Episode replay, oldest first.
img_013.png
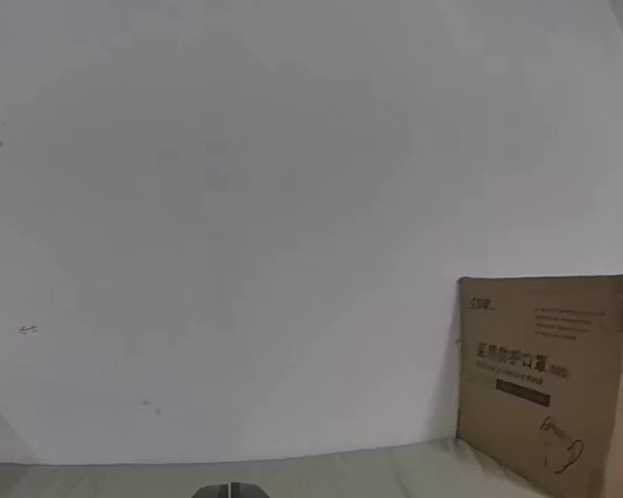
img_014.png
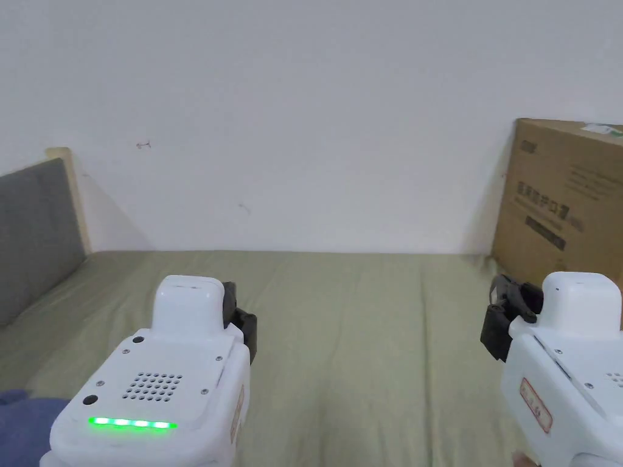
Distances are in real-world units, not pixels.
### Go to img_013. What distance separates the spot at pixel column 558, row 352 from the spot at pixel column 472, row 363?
Approximately 36.0 centimetres.

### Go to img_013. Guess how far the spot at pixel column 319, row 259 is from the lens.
Approximately 115.2 centimetres.

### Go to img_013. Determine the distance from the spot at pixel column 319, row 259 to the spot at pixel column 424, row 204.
Approximately 37.7 centimetres.

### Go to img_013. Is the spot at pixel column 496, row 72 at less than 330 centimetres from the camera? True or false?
True.

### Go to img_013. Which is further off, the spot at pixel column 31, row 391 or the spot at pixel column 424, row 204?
The spot at pixel column 424, row 204.

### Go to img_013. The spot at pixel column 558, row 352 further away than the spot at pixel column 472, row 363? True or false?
False.

